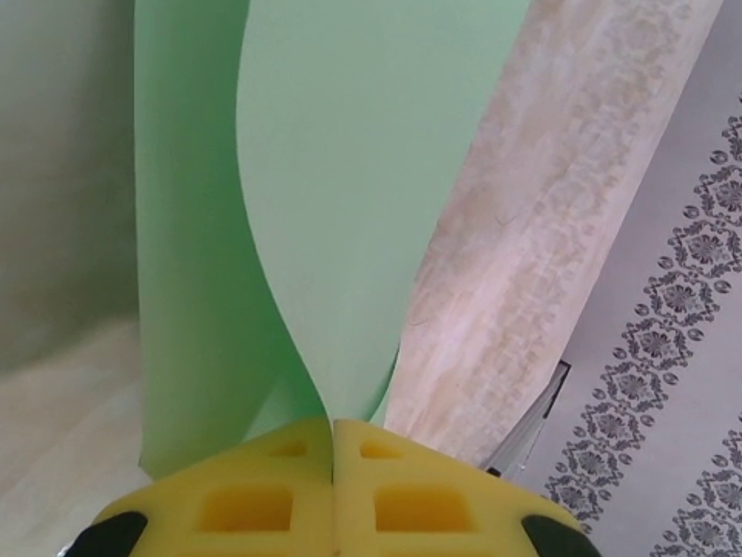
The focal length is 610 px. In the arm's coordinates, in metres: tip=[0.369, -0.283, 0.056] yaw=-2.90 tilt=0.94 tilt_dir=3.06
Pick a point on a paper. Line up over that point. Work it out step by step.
Paper: pixel (296, 179)
Spot straight below the gripper: (228, 372)
Error right in the image ≈ 0.034 m
Error up in the image ≈ 0.016 m
Image right, in the arm's axes = (cos(yaw), sin(yaw)) = (cos(-2.90), sin(-2.90)) = (-0.971, -0.239)
Image up, in the arm's axes = (-sin(yaw), cos(yaw)) = (0.239, -0.971)
Move = error right × image right + error up × image up = 0.034 × (-0.971, -0.239) + 0.016 × (0.239, -0.971) = (-0.029, -0.024) m
Goal = tip + move = (0.369, -0.283) + (-0.029, -0.024) = (0.340, -0.307) m
Distance to move = √((-0.029)² + (-0.024)²) = 0.038 m
Lined up before the move (within 0.02 m)? 0.038 ≥ 0.02, so no
